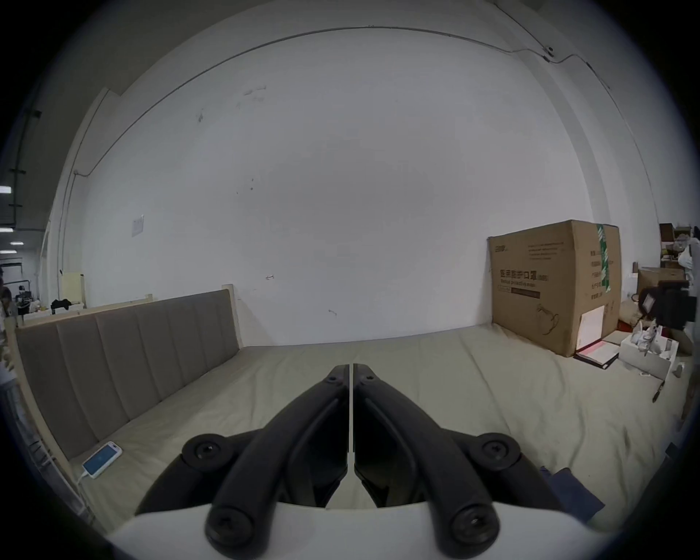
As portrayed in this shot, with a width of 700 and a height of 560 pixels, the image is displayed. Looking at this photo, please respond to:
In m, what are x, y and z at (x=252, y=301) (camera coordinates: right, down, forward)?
(-0.564, 0.118, 1.114)

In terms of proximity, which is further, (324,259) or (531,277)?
(324,259)

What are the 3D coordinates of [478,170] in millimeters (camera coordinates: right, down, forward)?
(779, -674, 992)

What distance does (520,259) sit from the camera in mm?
762

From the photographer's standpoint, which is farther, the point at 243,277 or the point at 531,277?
the point at 243,277

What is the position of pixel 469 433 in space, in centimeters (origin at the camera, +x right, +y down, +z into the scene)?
(26.2, 33.5, 32.5)

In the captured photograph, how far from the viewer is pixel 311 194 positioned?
1061mm

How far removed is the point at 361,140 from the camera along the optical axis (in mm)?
1024

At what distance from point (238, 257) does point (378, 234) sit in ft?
2.675

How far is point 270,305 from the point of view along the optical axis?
111.0 centimetres

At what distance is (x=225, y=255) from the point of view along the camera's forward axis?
110.8cm

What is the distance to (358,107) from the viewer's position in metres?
1.006

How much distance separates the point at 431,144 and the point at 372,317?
3.537ft

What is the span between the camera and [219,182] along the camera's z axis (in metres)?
1.084

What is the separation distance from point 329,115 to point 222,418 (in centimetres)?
155.8

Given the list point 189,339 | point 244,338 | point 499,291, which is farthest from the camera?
point 244,338

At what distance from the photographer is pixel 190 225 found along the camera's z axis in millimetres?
1110

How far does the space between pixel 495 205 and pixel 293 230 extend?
3.958 feet

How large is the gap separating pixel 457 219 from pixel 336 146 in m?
0.803

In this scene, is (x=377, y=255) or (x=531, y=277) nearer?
(x=531, y=277)

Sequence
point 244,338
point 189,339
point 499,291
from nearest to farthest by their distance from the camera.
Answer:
point 189,339 < point 499,291 < point 244,338

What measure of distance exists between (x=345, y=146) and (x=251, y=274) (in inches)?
35.97

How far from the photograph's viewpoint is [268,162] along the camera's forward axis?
1060 mm
